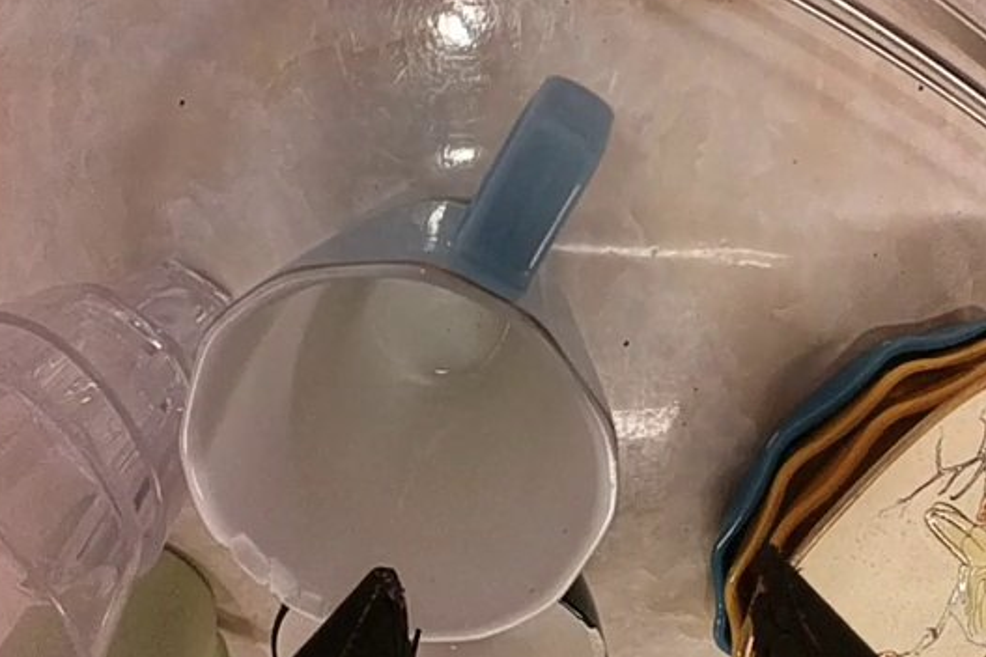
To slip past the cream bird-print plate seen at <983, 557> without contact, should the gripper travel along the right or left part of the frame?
left

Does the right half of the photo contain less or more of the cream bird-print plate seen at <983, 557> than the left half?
more

